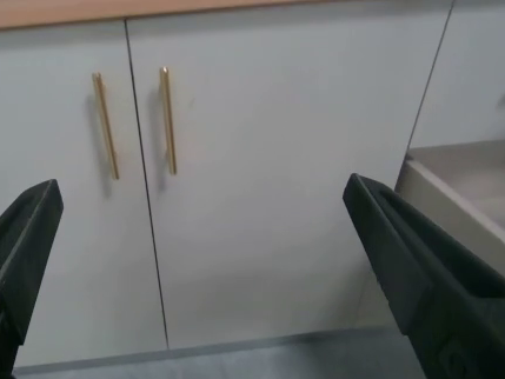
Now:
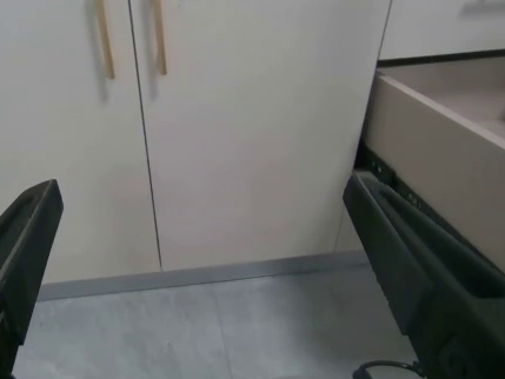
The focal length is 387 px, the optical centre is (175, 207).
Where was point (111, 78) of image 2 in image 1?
[115, 178]
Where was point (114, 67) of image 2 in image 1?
[119, 164]
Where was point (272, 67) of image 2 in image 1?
[292, 159]
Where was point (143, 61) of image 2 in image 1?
[150, 157]
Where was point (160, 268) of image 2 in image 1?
[167, 346]
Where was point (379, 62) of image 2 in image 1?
[410, 150]
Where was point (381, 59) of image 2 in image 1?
[413, 147]
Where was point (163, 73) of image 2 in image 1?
[172, 172]
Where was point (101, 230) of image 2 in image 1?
[104, 313]
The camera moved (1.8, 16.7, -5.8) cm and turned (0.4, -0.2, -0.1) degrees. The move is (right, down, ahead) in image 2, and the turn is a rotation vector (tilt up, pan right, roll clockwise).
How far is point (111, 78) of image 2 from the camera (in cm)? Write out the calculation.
Match in image 1: (115, 178)
Lens distortion: small
Without the rotation = (115, 178) rotated by (-0.4, 0.2, 0.1) degrees = (116, 181)
Disparity in y = 181 - 78 = 103 px
Pixels from centre = 181 - 207 = -26 px
Depth = (focal length × move down - pixels from centre × move ahead) / disparity = (387 × 16.7 - (-26) × (-5.8)) / 103 = (6462.9 - 150.8) / 103 = 6312.1 / 103 = 61.3 cm
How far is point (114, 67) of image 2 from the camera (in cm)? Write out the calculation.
Match in image 1: (119, 164)
Lens distortion: small
Without the rotation = (119, 164) rotated by (-0.4, 0.2, 0.1) degrees = (120, 167)
Disparity in y = 167 - 67 = 100 px
Pixels from centre = 167 - 207 = -40 px
Depth = (focal length × move down - pixels from centre × move ahead) / disparity = (387 × 16.7 - (-40) × (-5.8)) / 100 = (6462.9 - 232) / 100 = 6230.9 / 100 = 62.3 cm
